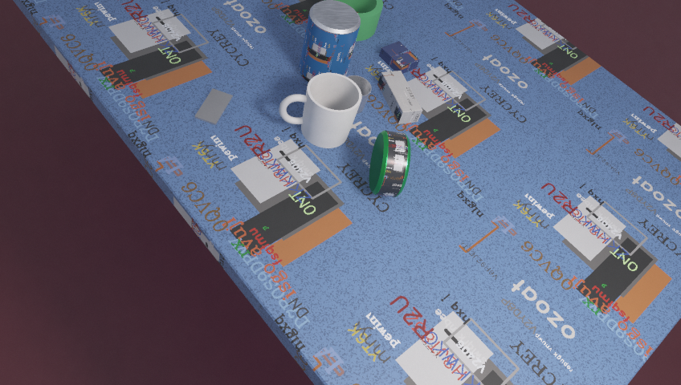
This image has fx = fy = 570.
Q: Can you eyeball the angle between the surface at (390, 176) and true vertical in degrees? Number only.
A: 29
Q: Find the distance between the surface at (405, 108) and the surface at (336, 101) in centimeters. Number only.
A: 10.4
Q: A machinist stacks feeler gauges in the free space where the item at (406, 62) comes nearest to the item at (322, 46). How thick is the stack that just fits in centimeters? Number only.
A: 7.5
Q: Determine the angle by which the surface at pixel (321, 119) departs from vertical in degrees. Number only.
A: 2
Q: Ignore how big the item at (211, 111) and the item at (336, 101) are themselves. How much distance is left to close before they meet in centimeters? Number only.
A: 8.3
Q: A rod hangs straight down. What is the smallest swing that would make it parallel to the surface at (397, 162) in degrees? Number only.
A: 53
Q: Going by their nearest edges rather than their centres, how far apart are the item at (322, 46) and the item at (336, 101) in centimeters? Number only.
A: 4.6
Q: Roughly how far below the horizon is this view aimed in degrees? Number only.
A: 52
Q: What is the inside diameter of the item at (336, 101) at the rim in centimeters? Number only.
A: 6.7
